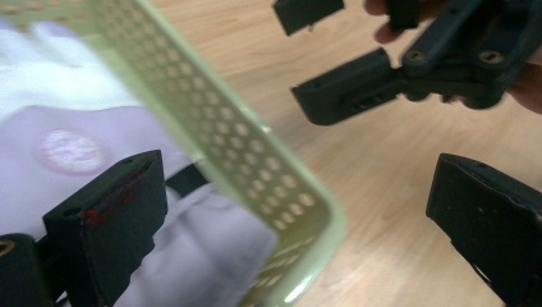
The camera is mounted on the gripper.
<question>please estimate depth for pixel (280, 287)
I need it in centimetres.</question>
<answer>Close to 12.3 cm.</answer>
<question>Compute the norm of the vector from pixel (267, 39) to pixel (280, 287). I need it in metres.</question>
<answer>0.299 m or so.</answer>
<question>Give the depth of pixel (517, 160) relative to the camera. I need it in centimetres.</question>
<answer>36.4 cm.</answer>
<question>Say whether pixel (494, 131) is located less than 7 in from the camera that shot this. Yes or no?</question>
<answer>no</answer>
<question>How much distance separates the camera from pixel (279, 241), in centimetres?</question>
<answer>Its depth is about 19.1 cm.</answer>
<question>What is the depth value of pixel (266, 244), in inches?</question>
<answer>It's about 6.2 in away.</answer>
